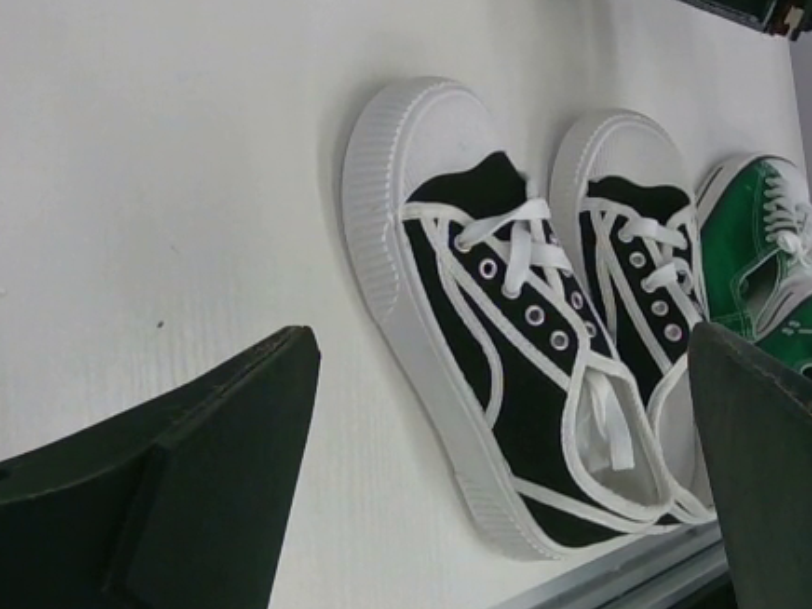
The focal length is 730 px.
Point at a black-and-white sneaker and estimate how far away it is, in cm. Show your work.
Position in the image: (475, 300)
Edge pixels: (377, 95), (599, 540)
Size in pixels = √((599 − 377)² + (540 − 95)²) = 497 px
Real size ≈ 23.0 cm
Distance = focal length × real size ÷ size in pixels = 730 × 23.0 ÷ 497 = 33.8 cm
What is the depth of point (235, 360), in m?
0.120
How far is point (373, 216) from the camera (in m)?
0.320
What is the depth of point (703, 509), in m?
0.363
